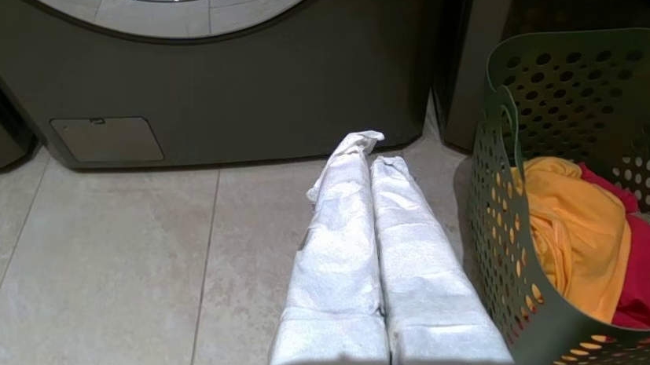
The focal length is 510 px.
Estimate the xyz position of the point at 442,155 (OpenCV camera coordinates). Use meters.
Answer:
(0.213, -0.051, 0.930)

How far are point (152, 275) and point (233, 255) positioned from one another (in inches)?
5.13

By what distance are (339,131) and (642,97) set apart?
1.456 ft

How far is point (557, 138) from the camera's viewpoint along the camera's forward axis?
0.781m

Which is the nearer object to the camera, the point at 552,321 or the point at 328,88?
the point at 552,321

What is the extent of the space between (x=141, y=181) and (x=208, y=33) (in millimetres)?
358

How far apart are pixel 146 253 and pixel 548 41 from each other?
67.2cm

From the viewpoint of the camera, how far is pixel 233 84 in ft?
2.484

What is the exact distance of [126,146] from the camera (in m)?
0.860

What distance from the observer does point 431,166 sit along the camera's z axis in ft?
2.997

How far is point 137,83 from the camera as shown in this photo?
74.6cm

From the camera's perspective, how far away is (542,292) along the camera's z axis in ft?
1.521

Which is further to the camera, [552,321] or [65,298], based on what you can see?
[65,298]

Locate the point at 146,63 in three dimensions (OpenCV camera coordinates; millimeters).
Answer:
(-252, -168, 717)

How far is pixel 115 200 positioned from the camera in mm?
893

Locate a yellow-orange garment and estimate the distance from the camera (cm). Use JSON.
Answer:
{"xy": [577, 232], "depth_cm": 63.4}

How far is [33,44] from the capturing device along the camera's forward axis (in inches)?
26.89
